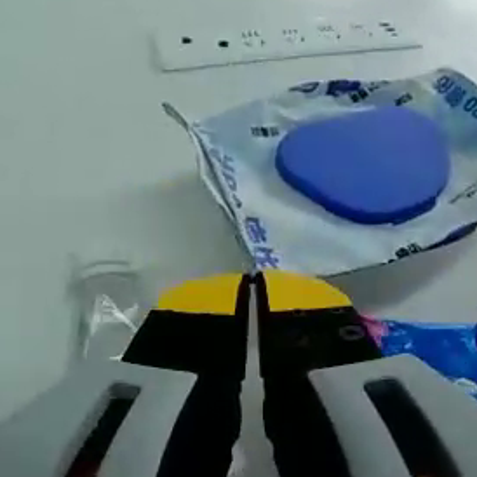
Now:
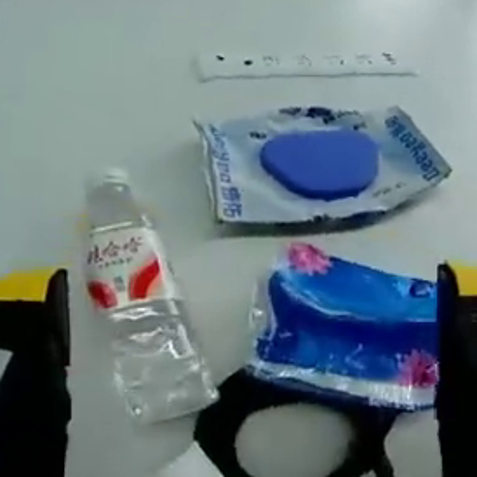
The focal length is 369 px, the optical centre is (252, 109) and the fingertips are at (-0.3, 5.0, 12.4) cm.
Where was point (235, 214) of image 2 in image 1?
[268, 265]
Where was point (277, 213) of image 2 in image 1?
[332, 255]
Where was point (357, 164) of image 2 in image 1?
[422, 157]
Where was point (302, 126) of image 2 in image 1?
[324, 108]
